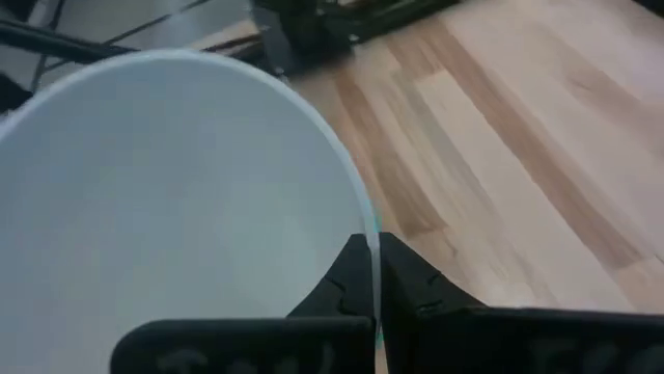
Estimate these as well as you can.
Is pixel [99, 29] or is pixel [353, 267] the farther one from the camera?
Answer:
Pixel [99, 29]
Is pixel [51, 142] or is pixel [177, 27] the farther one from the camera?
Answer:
Pixel [177, 27]
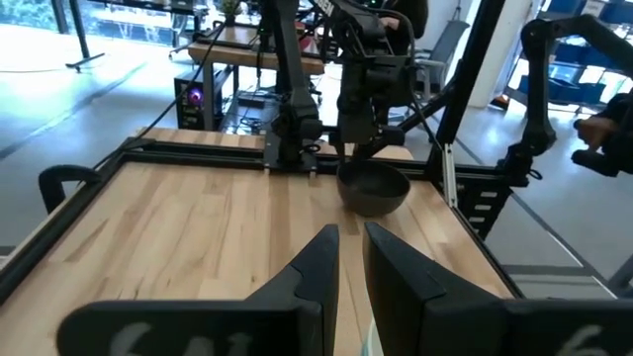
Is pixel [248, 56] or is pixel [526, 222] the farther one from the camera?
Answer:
Pixel [526, 222]
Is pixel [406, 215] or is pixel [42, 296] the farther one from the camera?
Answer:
Pixel [406, 215]
